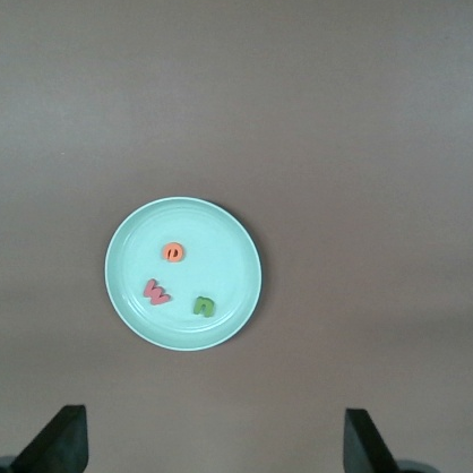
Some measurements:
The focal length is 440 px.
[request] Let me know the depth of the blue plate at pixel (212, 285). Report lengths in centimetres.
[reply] 56.6
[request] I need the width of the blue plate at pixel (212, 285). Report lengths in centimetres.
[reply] 19.7
